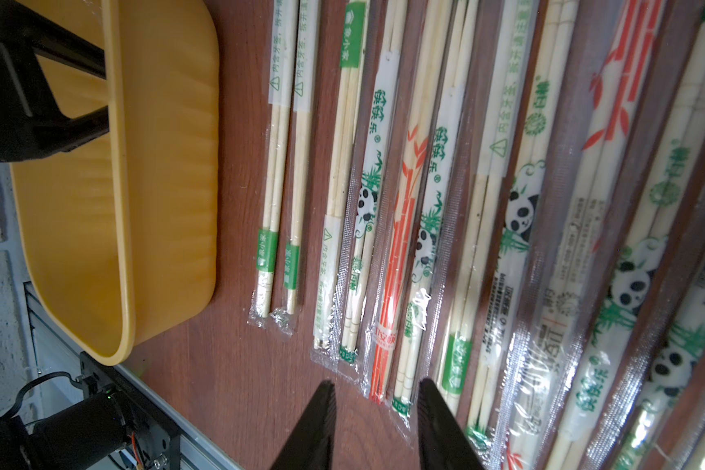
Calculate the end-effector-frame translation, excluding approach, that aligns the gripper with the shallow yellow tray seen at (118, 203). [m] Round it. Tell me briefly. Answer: Slide 0.13 m left and 0.04 m up.
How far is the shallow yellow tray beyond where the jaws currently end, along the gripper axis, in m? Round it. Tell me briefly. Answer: It's 0.07 m.
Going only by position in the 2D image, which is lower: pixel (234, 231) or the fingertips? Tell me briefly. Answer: The fingertips are lower in the 2D image.
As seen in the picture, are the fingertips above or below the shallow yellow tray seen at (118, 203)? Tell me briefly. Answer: The fingertips appear below the shallow yellow tray seen at (118, 203) in the picture.
